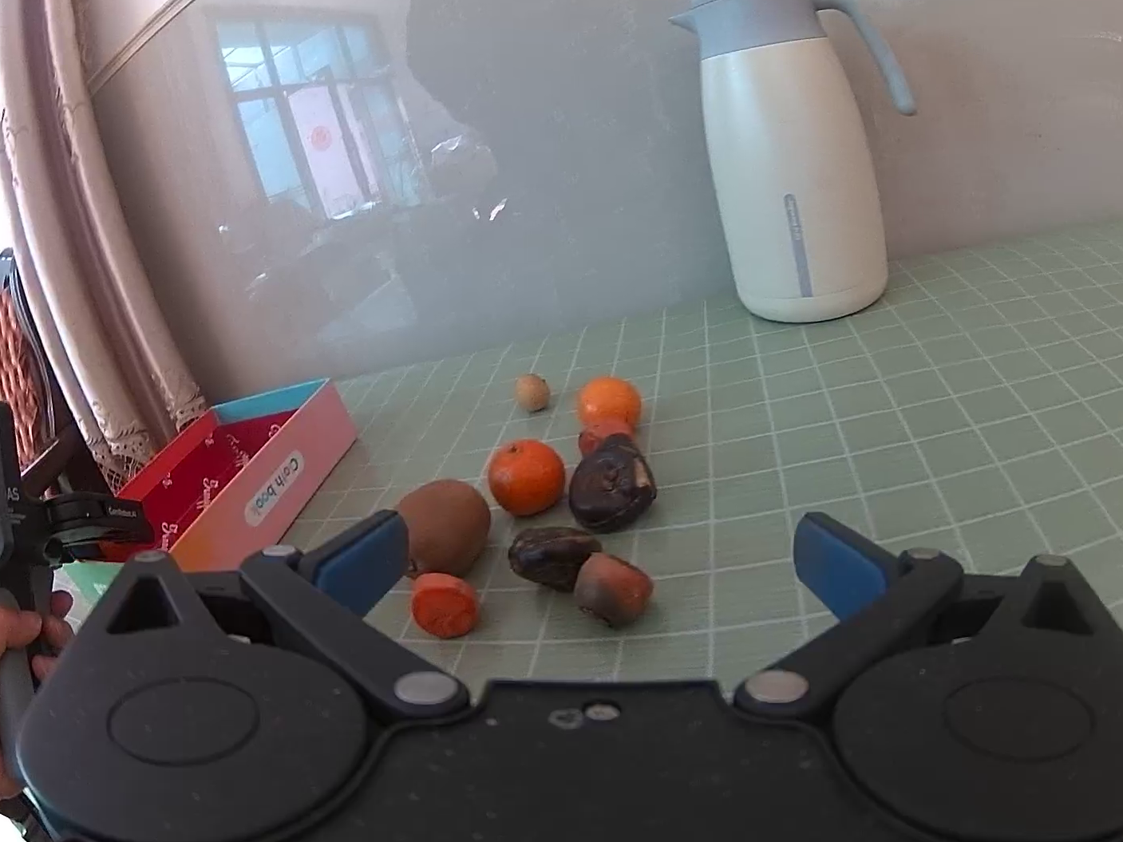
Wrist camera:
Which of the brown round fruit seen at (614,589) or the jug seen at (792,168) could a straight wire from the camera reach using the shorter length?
the brown round fruit
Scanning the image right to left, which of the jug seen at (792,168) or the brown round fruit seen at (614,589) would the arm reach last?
the brown round fruit
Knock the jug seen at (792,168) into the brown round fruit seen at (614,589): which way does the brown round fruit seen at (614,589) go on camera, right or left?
left
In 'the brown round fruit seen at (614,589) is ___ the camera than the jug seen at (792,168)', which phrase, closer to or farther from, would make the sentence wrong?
farther from
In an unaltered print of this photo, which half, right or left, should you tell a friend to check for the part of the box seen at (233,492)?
left
